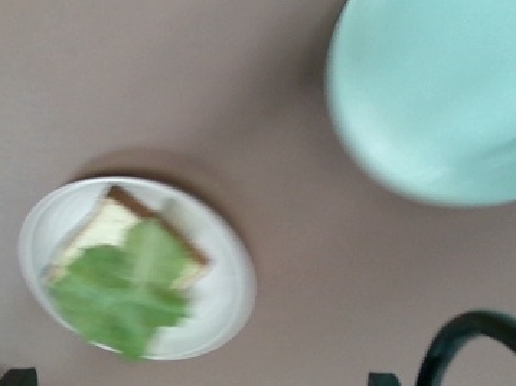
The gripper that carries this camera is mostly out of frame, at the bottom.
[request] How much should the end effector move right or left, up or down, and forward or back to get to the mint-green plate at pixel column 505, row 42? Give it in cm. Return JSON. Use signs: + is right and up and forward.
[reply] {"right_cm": 18.2, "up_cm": 12.6, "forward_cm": 20.9}
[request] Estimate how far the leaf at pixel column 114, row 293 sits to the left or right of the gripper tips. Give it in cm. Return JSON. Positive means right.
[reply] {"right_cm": -10.1}
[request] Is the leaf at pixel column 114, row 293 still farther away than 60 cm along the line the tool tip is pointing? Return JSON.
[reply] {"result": false}
